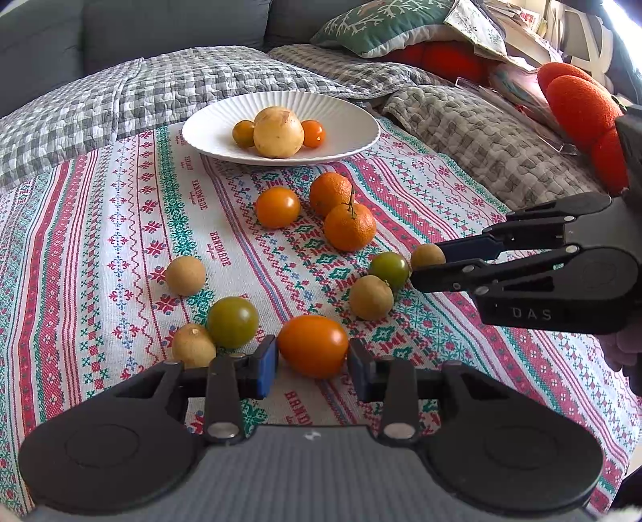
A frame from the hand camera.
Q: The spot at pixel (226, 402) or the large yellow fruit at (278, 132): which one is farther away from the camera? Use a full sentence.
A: Measured from the camera, the farther of the spot at pixel (226, 402) and the large yellow fruit at (278, 132) is the large yellow fruit at (278, 132).
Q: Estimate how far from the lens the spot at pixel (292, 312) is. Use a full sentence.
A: The spot at pixel (292, 312) appears at a camera distance of 186 mm.
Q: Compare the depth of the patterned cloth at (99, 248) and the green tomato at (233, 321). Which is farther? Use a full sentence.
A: Out of the patterned cloth at (99, 248) and the green tomato at (233, 321), the one further from the camera is the patterned cloth.
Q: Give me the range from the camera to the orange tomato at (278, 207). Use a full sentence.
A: The image puts the orange tomato at (278, 207) at a depth of 223 mm.
